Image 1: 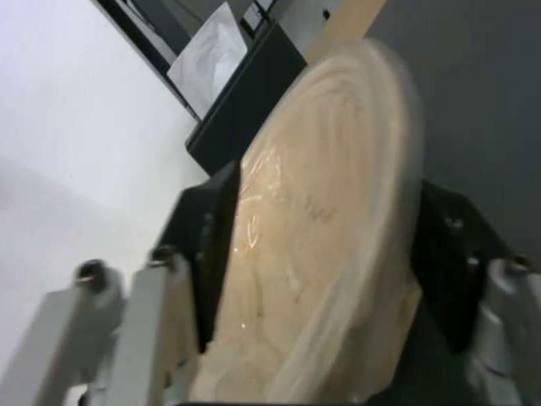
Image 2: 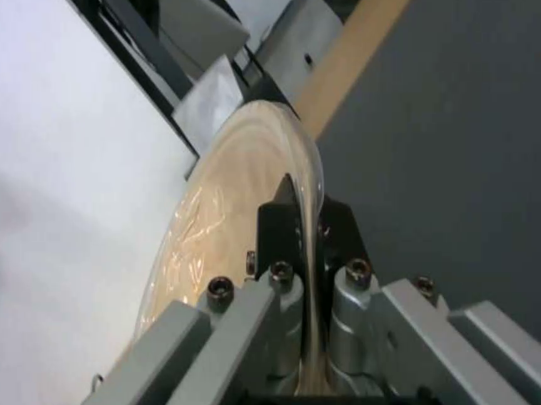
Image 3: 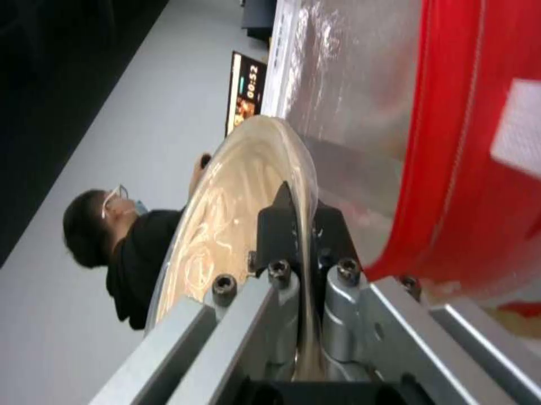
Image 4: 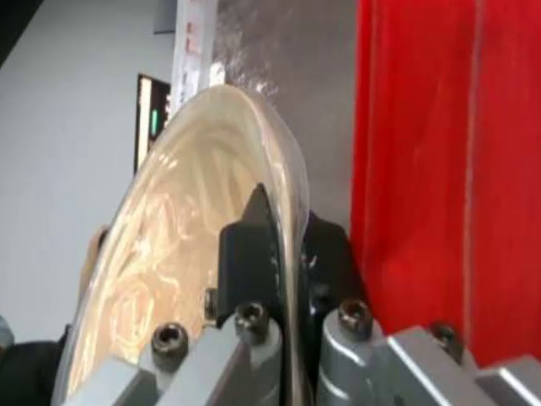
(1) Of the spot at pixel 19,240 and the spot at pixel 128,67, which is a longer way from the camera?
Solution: the spot at pixel 128,67
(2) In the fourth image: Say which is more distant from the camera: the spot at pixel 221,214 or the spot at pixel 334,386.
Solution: the spot at pixel 221,214
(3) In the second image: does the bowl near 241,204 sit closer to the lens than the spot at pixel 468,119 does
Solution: yes
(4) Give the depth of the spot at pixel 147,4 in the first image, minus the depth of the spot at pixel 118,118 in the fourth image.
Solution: -3.409 m
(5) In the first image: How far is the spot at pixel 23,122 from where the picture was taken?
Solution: roughly 0.551 m
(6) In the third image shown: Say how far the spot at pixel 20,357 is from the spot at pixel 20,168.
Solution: roughly 1.590 m
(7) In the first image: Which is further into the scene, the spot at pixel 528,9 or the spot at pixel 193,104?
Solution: the spot at pixel 193,104
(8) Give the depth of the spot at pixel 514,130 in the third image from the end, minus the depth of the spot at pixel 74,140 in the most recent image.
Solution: -3.610 m
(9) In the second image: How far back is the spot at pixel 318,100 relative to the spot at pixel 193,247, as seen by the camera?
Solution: roughly 0.342 m
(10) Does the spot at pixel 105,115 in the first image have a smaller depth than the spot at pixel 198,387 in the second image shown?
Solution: no
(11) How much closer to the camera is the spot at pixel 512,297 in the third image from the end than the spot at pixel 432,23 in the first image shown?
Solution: 0.135 m
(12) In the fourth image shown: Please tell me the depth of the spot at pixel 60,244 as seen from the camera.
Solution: roughly 3.164 m
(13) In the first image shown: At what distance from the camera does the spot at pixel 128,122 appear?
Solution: roughly 0.592 m
